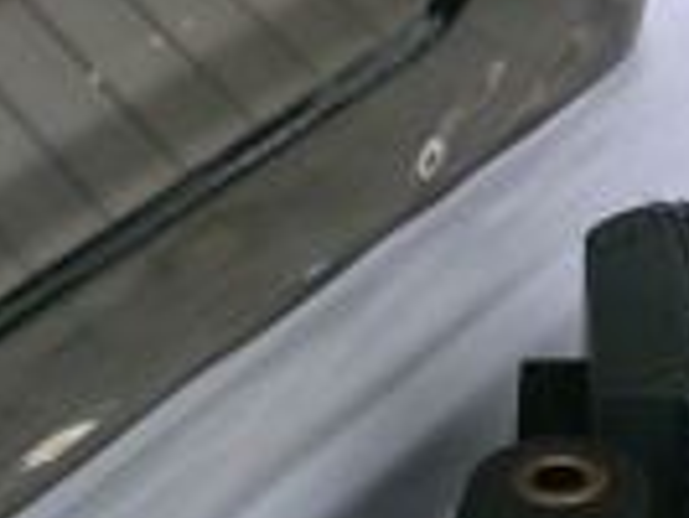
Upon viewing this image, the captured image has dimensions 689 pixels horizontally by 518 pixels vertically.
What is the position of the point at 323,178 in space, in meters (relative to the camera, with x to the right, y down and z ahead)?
(-0.002, -0.008, 0.119)

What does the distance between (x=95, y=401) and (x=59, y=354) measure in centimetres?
1.2

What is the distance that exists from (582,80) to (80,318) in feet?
0.229

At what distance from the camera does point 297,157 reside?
11.3cm

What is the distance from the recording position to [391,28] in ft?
0.353

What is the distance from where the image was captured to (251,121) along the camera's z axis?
108mm

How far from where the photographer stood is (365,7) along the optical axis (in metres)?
0.103

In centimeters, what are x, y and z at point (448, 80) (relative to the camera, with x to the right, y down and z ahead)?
(1.1, -1.9, 12.1)

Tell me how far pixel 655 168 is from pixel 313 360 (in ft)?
0.159

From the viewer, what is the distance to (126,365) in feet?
0.394

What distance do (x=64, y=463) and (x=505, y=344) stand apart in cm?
4.8

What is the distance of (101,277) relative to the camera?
0.349 ft

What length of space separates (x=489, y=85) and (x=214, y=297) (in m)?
0.038

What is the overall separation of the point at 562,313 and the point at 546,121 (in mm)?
28

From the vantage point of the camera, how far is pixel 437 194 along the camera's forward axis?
0.454ft

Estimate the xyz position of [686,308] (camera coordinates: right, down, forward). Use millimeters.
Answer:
(27, 4, 85)

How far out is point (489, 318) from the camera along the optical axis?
0.132 metres

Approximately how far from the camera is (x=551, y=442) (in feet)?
0.239
